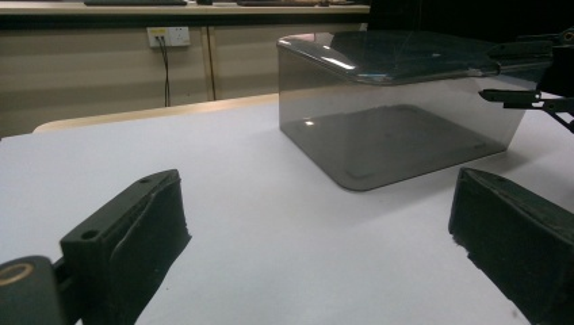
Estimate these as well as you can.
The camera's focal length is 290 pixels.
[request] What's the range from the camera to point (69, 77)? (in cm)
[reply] Around 119.1 cm.
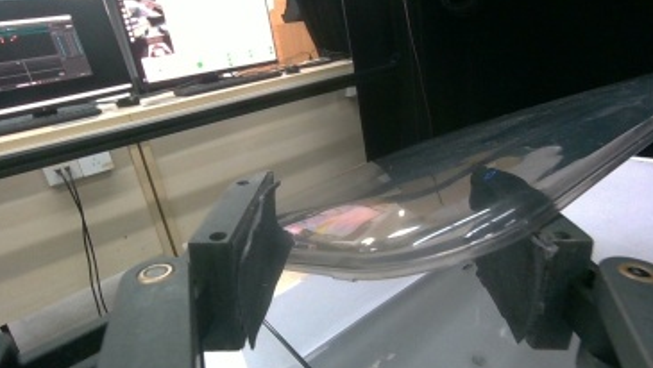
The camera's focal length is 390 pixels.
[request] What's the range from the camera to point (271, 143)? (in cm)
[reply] Around 157.0 cm.
